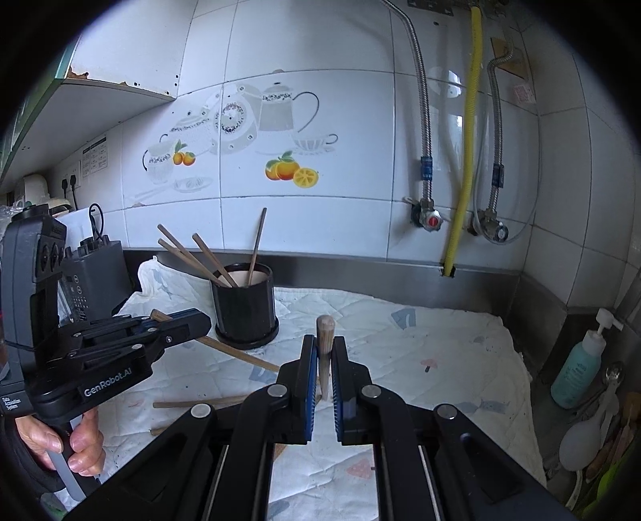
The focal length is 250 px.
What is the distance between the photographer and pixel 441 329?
0.40 m

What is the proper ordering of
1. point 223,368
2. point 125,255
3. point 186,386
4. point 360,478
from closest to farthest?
point 360,478 → point 186,386 → point 223,368 → point 125,255

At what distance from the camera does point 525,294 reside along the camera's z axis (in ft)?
1.25

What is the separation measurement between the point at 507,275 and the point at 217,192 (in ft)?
2.03

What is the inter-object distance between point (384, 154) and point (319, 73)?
20.0 cm

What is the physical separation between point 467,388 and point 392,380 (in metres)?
0.12

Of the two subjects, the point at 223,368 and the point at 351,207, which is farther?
the point at 351,207

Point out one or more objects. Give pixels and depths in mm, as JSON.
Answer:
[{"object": "cloth", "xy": [421, 332], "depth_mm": 401}]

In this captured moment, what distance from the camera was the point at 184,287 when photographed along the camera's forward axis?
0.49 metres

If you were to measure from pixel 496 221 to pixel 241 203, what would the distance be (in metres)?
0.47

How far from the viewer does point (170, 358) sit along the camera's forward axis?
0.33 m

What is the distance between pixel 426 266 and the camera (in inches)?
16.63

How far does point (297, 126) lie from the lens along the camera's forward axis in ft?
1.25

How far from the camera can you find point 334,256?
17.76 inches

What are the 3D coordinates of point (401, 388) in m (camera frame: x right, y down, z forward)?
(0.108, 0.152, 0.298)

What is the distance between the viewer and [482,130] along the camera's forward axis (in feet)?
1.08

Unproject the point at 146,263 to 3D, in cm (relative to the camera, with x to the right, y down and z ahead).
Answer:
(-41.2, -3.2, 47.0)

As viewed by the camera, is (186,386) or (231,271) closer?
(186,386)
